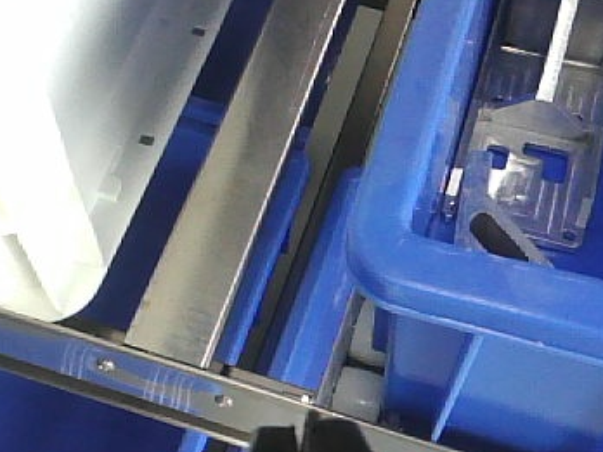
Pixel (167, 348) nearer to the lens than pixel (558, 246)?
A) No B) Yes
B

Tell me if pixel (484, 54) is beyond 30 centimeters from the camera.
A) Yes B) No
A

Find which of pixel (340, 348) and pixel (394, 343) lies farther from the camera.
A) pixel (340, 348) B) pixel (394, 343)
A

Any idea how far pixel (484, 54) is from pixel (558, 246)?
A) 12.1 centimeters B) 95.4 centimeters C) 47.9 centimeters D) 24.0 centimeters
A

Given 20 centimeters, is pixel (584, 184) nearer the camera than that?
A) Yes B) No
B

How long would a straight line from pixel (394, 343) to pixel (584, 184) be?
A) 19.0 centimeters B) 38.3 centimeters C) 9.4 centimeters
A

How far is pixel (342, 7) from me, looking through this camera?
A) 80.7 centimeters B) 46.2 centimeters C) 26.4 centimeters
B

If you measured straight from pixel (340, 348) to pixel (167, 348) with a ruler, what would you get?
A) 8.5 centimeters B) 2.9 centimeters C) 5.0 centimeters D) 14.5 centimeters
A

